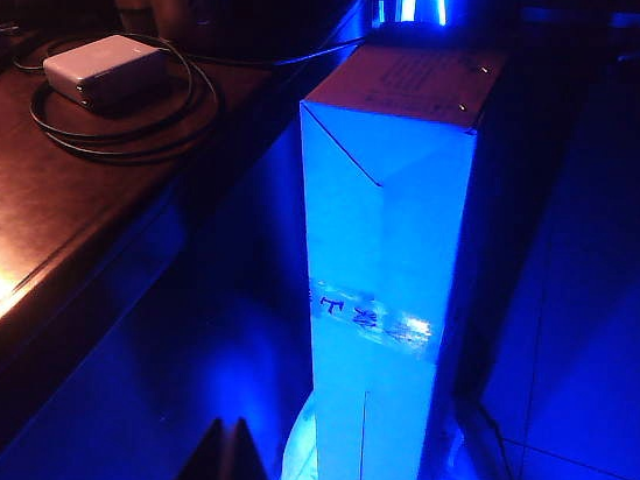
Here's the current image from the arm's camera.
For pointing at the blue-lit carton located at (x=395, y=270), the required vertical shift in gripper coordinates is down.
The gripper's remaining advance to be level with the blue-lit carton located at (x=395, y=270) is 254 millimetres.
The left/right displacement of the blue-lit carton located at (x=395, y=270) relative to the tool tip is 90 millimetres to the right.
